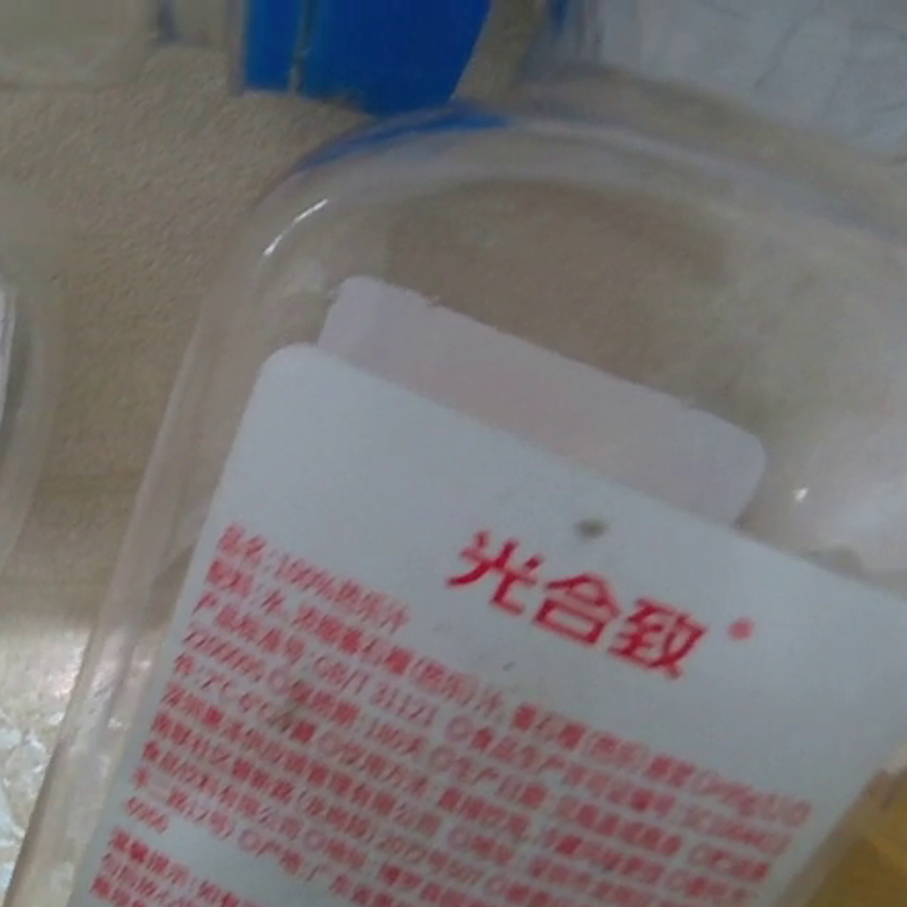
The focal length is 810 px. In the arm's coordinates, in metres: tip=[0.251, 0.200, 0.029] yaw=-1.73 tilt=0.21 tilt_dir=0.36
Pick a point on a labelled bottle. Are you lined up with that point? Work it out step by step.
Labelled bottle: at (503, 678)
Spot straight below the gripper: (341, 779)
Gap right in the image ≈ 0.014 m
Gap up in the image ≈ 0.031 m
Image right, in the arm's axes = (cos(yaw), sin(yaw)) = (cos(-1.73), sin(-1.73)) = (-0.159, -0.987)
Image up, in the arm's axes = (-sin(yaw), cos(yaw)) = (0.987, -0.159)
Move = gap right × image right + gap up × image up = 0.014 × (-0.159, -0.987) + 0.031 × (0.987, -0.159) = (0.028, -0.019) m
New position = tip + move = (0.251, 0.200) + (0.028, -0.019) = (0.279, 0.181) m
Distance to move = √(0.028² + (-0.019)²) = 0.034 m
Lined up (within 0.02 m)? 0.034 ≥ 0.02, so no
